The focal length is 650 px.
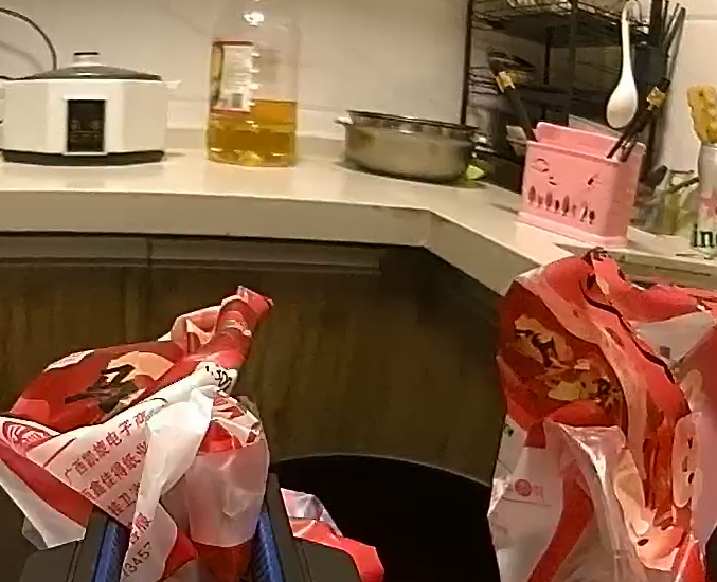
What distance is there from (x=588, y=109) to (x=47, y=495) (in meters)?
1.147

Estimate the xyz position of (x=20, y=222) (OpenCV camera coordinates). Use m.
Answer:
(-0.371, -0.082, 0.648)

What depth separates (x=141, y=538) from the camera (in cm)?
9.2

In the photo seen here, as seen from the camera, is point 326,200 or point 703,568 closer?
point 703,568

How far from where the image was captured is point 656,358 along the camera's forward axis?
16.9 cm

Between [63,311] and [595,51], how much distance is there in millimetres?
1135

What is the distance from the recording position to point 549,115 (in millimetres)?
1167

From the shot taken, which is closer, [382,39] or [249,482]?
[249,482]

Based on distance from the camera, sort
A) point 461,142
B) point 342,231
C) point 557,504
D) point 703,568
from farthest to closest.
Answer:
point 461,142 → point 342,231 → point 557,504 → point 703,568

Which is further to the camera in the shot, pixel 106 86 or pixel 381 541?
pixel 106 86

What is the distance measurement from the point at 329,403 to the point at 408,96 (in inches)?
30.07

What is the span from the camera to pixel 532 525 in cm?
18.6

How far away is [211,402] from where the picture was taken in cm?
10.5

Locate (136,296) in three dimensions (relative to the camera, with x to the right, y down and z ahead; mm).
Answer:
(-262, 5, 734)

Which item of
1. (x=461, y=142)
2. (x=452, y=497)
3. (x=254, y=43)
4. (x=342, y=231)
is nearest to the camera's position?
(x=452, y=497)

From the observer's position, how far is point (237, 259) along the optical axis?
0.763 metres

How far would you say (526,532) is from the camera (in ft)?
0.614

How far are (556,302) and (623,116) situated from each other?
0.924 metres

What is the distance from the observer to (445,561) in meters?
0.370

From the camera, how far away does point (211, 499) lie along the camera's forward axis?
0.321ft

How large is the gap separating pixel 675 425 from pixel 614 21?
41.72 inches

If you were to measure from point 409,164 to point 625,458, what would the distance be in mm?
1012

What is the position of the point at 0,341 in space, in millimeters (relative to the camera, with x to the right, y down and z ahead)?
(-427, 57, 690)
